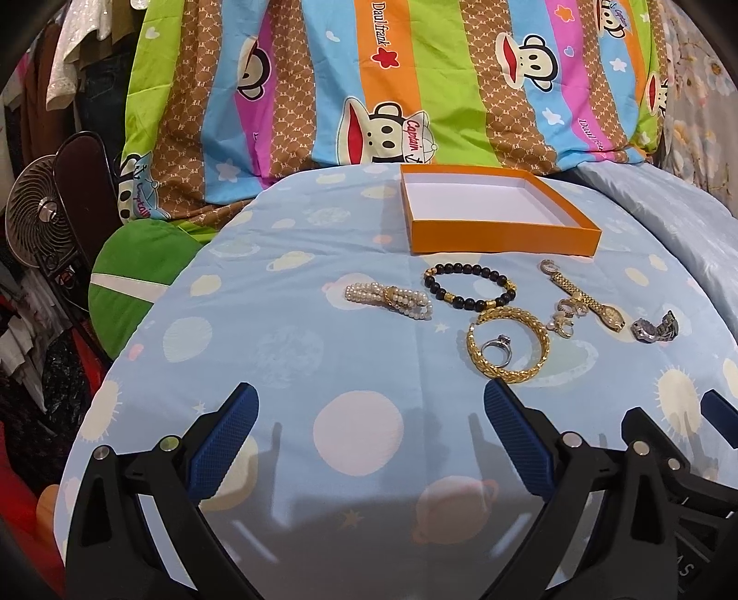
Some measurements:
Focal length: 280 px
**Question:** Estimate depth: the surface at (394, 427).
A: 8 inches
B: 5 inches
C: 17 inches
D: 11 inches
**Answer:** B: 5 inches

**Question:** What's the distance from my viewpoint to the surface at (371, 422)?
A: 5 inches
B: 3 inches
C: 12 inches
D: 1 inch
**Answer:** A: 5 inches

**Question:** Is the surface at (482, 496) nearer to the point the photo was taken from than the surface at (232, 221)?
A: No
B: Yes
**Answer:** B: Yes

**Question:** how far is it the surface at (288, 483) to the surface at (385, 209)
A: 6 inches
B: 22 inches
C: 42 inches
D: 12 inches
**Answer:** D: 12 inches

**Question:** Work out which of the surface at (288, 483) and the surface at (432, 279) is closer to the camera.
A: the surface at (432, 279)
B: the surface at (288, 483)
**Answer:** B: the surface at (288, 483)

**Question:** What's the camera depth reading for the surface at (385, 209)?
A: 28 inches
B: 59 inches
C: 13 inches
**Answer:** C: 13 inches

